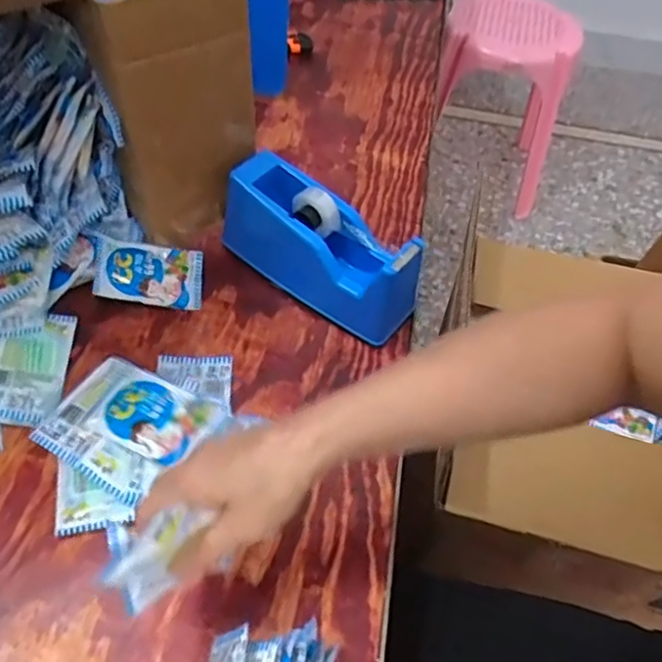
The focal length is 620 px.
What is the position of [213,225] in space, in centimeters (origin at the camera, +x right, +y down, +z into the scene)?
(-12.7, -11.5, 67.0)

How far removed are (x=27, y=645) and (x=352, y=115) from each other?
70.5 cm

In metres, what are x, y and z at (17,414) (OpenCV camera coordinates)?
(-0.266, 0.070, 0.526)

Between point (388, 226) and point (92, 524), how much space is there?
17.21 inches

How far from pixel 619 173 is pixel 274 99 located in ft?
4.881

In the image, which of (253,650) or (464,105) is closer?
(253,650)

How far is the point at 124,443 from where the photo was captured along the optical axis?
49.4 centimetres

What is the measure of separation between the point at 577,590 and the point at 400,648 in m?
0.251

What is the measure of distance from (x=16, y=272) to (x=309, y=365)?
0.276 metres

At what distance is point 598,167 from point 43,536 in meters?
1.971

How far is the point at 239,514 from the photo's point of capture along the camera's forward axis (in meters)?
0.363

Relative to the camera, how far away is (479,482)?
0.600 m

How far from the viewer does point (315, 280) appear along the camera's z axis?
0.599 meters

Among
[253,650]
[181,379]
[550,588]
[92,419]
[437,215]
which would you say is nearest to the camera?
[253,650]

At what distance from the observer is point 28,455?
0.508 meters

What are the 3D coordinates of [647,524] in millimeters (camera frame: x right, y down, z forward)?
(291, 178, 582)

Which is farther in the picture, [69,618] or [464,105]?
[464,105]

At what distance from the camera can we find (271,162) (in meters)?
0.610

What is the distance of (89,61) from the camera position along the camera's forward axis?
526 millimetres

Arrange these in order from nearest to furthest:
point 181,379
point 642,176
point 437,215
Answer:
point 181,379, point 437,215, point 642,176

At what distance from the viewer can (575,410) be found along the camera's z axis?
360mm

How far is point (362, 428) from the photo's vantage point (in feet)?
1.171
